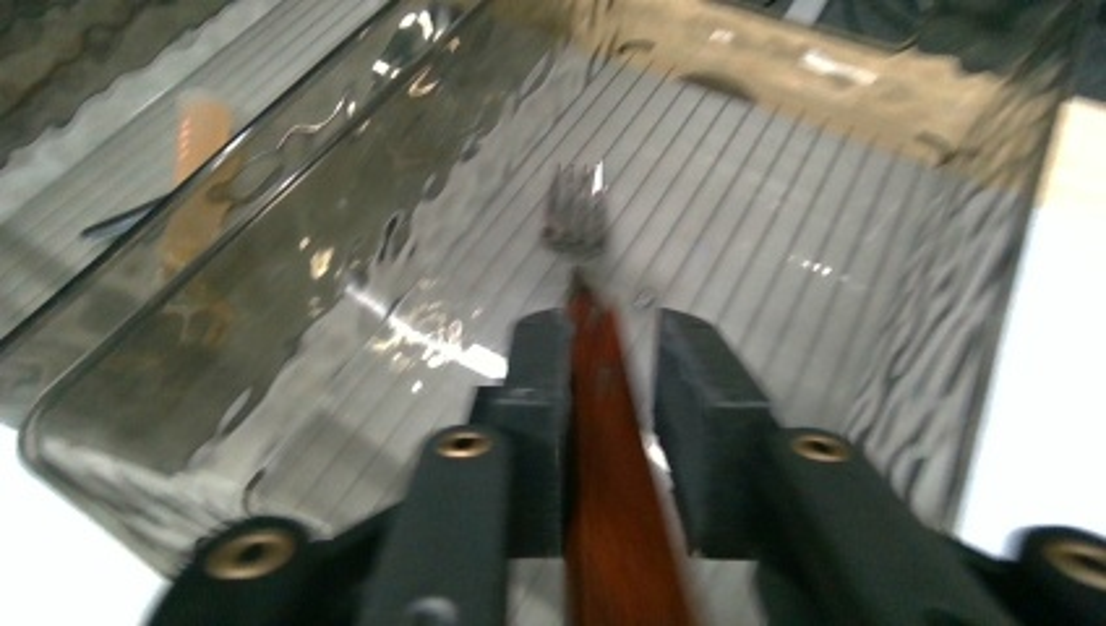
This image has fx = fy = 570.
- open gripper how much for the fork? A rough figure will do.
- 23 mm.
